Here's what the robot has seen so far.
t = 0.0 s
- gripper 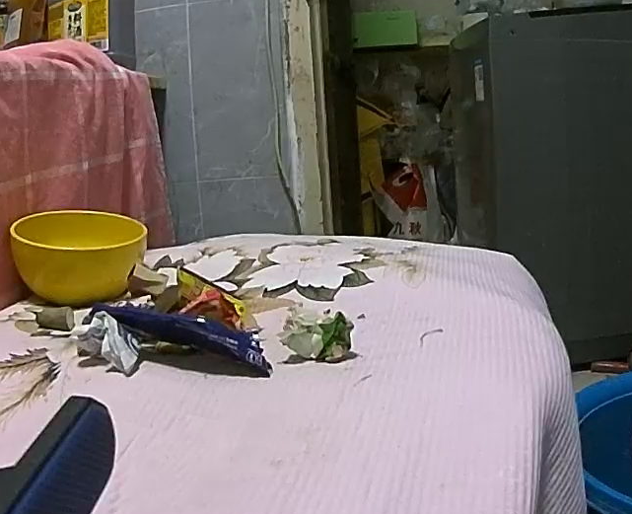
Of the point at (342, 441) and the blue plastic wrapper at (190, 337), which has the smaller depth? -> Between the point at (342, 441) and the blue plastic wrapper at (190, 337), the one that comes first in depth is the point at (342, 441).
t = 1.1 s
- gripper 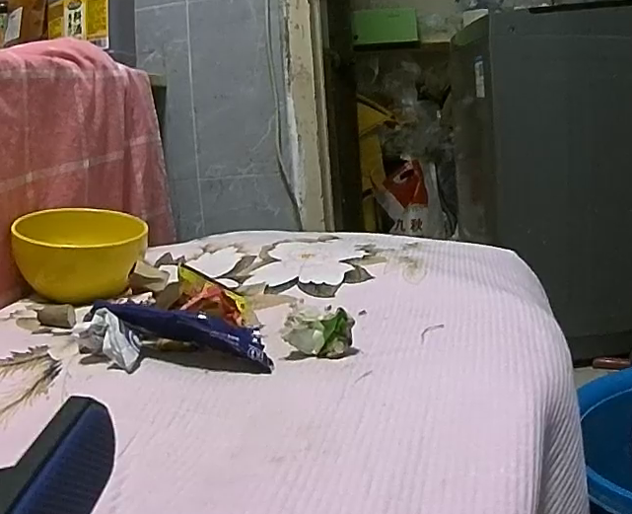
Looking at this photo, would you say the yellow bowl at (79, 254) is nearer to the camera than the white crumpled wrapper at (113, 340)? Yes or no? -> no
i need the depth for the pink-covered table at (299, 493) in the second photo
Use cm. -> From the lens, the pink-covered table at (299, 493) in the second photo is about 24.4 centimeters away.
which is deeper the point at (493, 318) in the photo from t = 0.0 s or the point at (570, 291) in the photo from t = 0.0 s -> Between the point at (493, 318) in the photo from t = 0.0 s and the point at (570, 291) in the photo from t = 0.0 s, the greater distance from the camera belongs to the point at (570, 291) in the photo from t = 0.0 s.
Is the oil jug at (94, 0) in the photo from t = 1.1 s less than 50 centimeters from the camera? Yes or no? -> no
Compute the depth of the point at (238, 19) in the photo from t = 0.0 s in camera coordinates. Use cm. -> The camera is separated from the point at (238, 19) in the photo from t = 0.0 s by 90.7 centimeters.
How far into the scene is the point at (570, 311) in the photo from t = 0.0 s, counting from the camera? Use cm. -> The point at (570, 311) in the photo from t = 0.0 s sits 131.6 centimeters from the camera.
